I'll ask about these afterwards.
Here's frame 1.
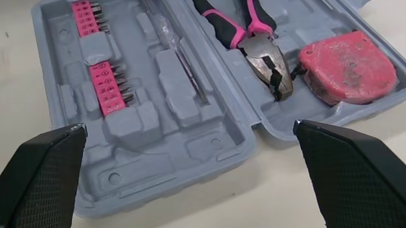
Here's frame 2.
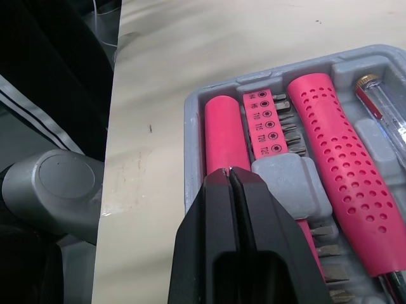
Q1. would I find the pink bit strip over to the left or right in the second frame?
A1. Right.

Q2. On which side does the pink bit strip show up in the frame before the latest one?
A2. Left.

